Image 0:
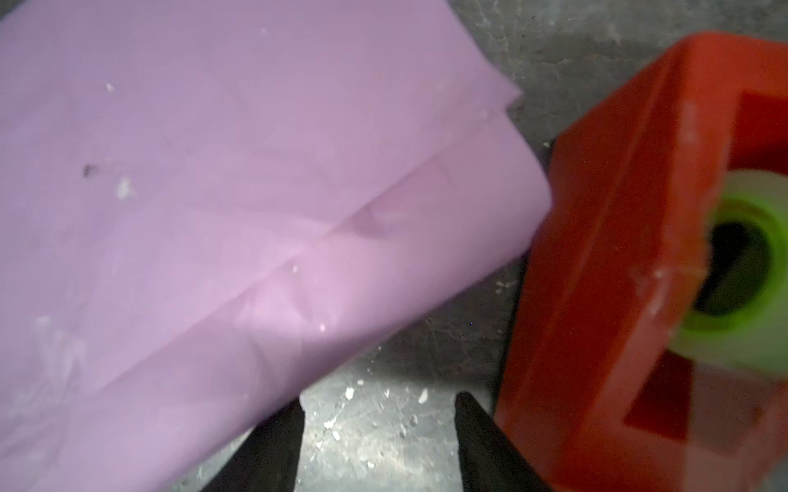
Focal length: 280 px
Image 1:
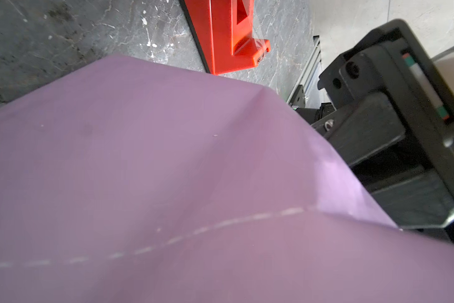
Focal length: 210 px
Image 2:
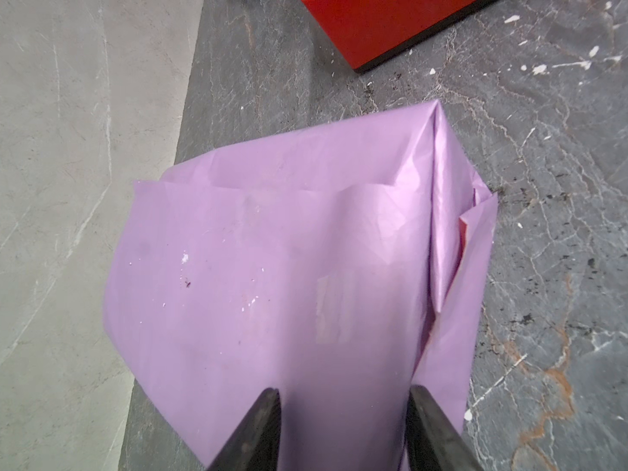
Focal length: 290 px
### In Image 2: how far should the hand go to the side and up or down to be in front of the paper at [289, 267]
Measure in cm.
Left: 1.9 cm / up: 3.4 cm

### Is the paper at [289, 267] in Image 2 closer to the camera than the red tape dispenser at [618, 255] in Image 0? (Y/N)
N

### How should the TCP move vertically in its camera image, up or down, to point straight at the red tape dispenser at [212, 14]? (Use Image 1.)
Up

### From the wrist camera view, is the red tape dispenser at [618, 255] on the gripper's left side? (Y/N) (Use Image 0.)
N

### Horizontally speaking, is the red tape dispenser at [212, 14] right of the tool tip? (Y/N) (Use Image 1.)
N

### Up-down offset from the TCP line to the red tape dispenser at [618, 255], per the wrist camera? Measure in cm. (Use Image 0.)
Up: 5.0 cm

